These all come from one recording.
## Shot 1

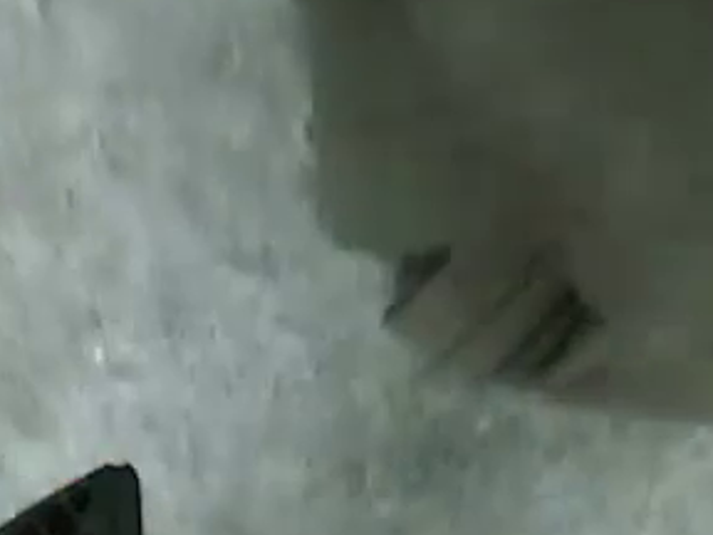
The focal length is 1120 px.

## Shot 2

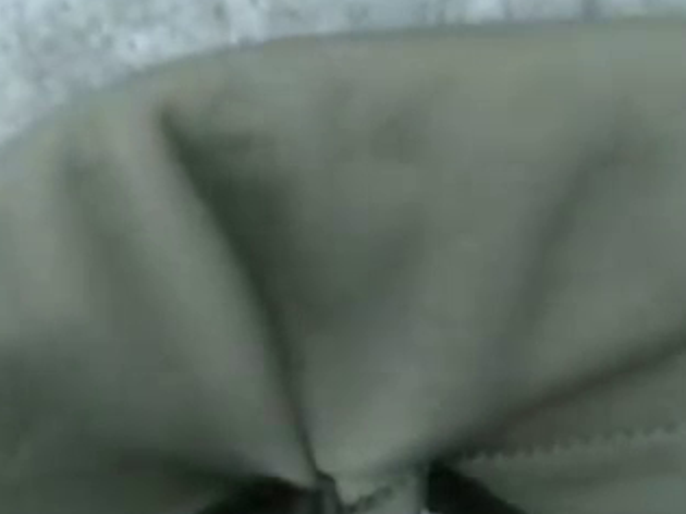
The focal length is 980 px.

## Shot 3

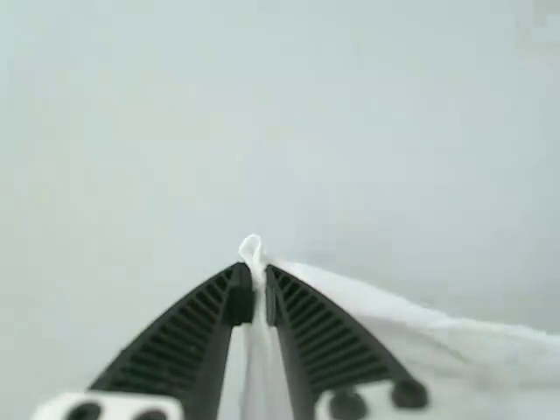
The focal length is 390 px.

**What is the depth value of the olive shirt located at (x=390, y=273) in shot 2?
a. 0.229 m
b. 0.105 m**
b. 0.105 m

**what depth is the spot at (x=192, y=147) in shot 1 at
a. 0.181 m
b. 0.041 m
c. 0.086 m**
a. 0.181 m

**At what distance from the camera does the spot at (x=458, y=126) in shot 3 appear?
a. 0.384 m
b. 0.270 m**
b. 0.270 m

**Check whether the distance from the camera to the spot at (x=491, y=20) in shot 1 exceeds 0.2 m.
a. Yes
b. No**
b. No

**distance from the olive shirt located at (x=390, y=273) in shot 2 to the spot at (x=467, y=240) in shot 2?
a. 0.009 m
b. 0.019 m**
a. 0.009 m

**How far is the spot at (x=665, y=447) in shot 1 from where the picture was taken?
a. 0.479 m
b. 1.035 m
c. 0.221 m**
c. 0.221 m

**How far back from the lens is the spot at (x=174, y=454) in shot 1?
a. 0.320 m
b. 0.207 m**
b. 0.207 m

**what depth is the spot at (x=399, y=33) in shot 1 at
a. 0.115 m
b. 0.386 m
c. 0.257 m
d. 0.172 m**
d. 0.172 m

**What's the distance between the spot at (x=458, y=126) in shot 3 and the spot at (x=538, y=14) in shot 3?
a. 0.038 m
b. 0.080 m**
b. 0.080 m

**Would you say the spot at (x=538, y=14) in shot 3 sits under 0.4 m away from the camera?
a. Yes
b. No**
a. Yes

